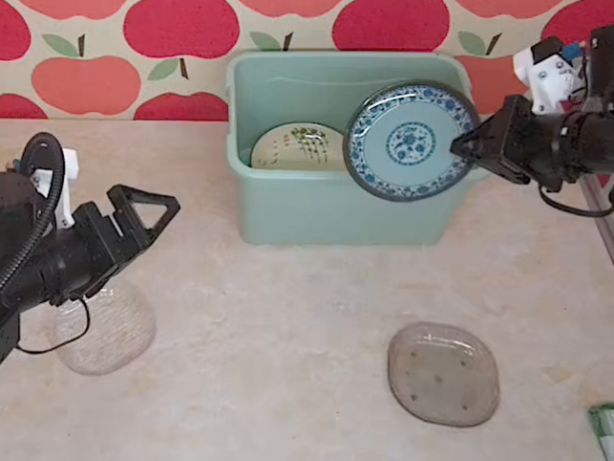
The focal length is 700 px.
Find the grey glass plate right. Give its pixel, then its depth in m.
(440, 372), 0.941 m
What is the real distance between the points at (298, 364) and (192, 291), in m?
0.189
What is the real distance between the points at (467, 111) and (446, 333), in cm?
35.4
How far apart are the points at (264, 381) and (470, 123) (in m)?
0.428
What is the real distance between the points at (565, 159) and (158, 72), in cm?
72.1
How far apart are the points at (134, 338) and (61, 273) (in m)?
0.381
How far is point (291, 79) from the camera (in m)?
1.098
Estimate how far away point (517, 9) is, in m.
1.104
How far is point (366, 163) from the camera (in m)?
0.798
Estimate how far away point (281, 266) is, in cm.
105.6
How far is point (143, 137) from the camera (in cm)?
123.0
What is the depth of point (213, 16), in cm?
110.8
